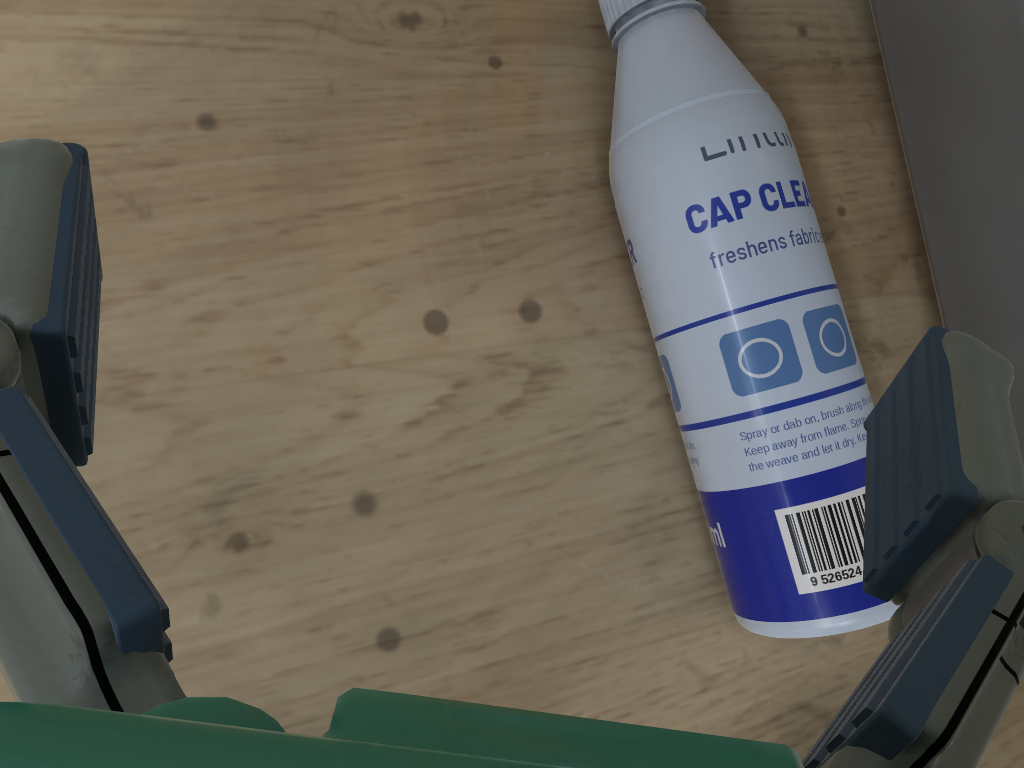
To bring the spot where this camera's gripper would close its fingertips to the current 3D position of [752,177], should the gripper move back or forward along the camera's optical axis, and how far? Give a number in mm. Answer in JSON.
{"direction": "forward", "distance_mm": 144}

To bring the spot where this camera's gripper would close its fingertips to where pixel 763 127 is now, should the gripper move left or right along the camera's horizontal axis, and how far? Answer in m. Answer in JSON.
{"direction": "right", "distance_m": 0.085}

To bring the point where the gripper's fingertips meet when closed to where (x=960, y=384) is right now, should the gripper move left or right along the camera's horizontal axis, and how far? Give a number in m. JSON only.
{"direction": "right", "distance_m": 0.063}

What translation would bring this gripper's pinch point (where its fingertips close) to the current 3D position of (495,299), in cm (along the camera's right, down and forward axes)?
(-0.8, -1.9, 18.1)

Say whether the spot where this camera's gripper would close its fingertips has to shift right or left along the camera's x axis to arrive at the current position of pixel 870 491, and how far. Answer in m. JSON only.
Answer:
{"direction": "right", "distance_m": 0.053}

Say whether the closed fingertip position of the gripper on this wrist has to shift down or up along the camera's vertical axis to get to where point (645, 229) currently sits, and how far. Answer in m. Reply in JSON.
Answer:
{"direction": "up", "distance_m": 0.042}

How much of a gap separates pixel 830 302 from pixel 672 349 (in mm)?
56

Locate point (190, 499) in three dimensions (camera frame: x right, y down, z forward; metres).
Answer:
(-0.107, 0.038, 0.265)

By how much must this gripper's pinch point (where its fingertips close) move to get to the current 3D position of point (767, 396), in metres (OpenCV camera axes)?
(0.084, 0.017, 0.141)

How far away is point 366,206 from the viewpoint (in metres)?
0.297

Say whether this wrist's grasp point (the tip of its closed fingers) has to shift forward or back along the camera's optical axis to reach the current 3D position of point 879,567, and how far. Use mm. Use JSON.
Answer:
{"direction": "back", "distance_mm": 19}

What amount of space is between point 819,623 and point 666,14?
0.725ft

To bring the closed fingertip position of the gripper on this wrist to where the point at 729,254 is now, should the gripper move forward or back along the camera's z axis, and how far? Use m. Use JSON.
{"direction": "forward", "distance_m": 0.144}

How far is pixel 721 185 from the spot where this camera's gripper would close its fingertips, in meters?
0.169

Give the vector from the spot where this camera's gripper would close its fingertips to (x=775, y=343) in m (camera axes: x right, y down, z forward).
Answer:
(0.087, 0.000, 0.141)

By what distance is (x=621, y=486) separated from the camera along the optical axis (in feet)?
1.028

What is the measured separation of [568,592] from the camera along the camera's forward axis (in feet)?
0.987

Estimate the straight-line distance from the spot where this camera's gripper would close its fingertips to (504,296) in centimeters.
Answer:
18.4

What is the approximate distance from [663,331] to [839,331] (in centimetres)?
6.0

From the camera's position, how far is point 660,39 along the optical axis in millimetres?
288
